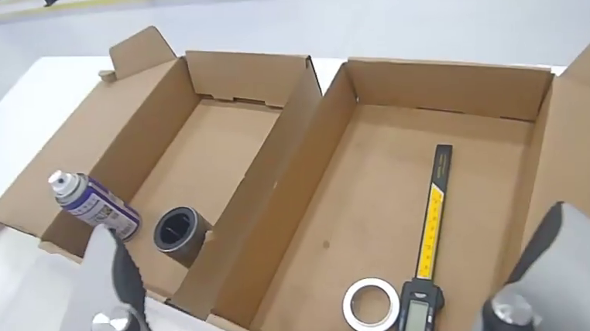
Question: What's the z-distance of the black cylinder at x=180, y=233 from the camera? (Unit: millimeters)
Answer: approximately 381 millimeters

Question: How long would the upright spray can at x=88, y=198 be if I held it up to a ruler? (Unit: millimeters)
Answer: approximately 113 millimeters

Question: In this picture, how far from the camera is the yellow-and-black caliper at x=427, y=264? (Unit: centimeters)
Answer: approximately 33.2 centimeters

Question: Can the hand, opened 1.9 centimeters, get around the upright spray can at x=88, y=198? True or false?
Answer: false

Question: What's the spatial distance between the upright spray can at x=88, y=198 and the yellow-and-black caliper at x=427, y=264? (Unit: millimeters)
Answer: approximately 360 millimeters

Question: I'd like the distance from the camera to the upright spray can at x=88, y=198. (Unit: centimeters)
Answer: approximately 39.9 centimeters

